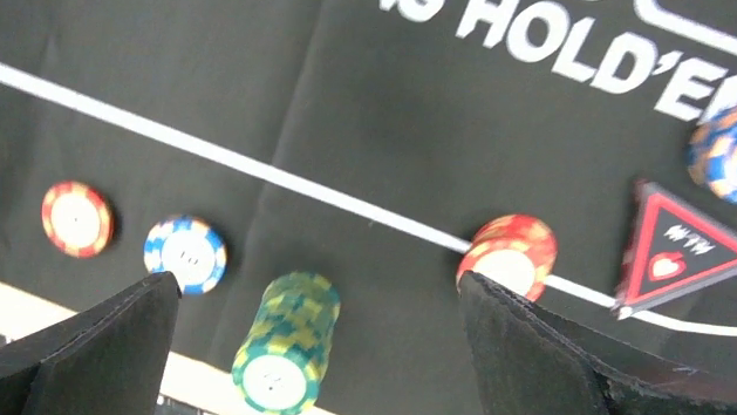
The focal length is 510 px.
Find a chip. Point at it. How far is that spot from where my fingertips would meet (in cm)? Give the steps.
Where the fingertips would meet: pixel (314, 311), depth: about 14.8 cm
Chip: pixel (79, 223), depth: about 27.6 cm
Ahead = object depth - fingertip depth = 27.6 - 14.8 = 12.8 cm
Right of the fingertips: about -13.0 cm
Down from the fingertips: about -2.5 cm
Straight-line distance = sqrt(ahead^2 + right^2 + down^2) = sqrt(12.8^2 + (-13.0)^2 + (-2.5)^2) = 18.4 cm
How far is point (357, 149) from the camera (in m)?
0.250
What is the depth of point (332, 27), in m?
0.232
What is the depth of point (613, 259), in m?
0.250
